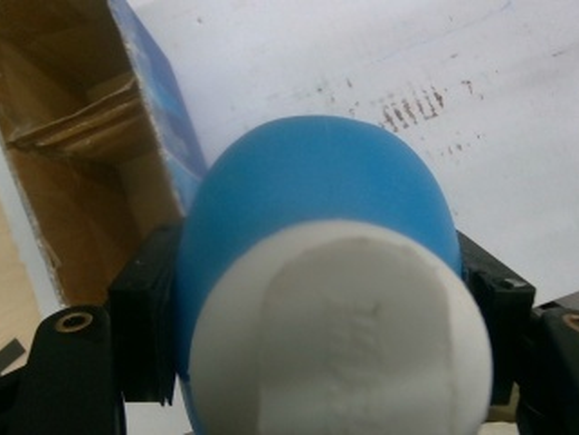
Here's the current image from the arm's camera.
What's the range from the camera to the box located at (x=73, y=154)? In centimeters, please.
32.2

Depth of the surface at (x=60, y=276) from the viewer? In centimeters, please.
25.8

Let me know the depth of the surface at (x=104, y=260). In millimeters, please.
320

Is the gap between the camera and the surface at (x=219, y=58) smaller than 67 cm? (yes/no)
Yes

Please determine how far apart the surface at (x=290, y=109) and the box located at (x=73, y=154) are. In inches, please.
8.6

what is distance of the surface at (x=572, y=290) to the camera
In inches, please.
16.8

